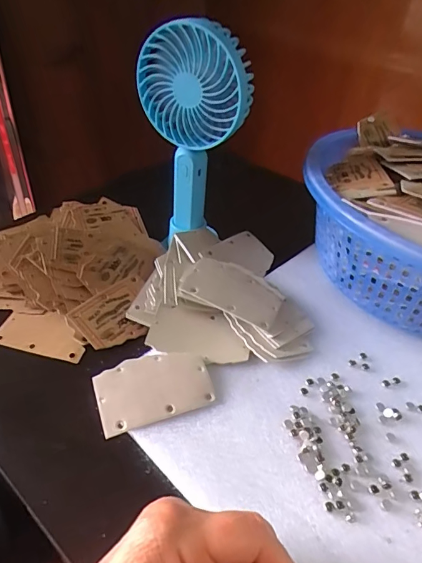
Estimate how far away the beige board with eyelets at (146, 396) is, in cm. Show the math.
Edges: (97, 408), (207, 370)
Physical size: about 8.8 cm
Size in pixels = sqrt((207 - 97)^2 + (408 - 370)^2) = 116 px
Focal length: about 430 px
Distance from the camera = focal length * physical size / size in pixels = 430 * 8.8 / 116 = 32.6 cm
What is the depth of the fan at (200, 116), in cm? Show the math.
Edges: (163, 23), (205, 228)
Physical size: about 19.7 cm
Size in pixels = sqrt((205 - 163)^2 + (228 - 23)^2) = 209 px
Distance from the camera = focal length * physical size / size in pixels = 430 * 19.7 / 209 = 40.5 cm
